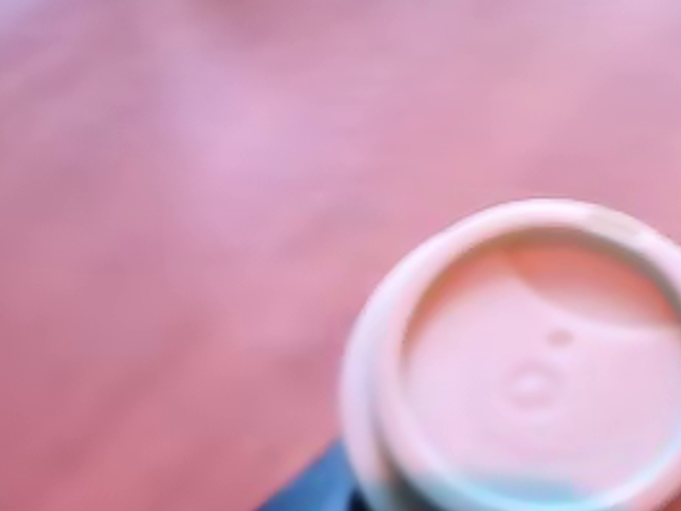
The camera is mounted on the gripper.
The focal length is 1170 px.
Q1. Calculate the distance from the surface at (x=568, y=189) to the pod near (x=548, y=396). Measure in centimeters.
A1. 24.3 centimeters

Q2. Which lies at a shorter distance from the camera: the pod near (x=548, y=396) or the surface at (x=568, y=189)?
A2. the pod near (x=548, y=396)

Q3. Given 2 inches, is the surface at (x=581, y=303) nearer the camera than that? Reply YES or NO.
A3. NO

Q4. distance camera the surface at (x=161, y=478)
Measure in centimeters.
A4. 28.2 centimeters

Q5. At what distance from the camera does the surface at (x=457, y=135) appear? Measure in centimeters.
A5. 34.5 centimeters

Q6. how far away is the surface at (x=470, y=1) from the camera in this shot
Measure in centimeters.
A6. 37.9 centimeters

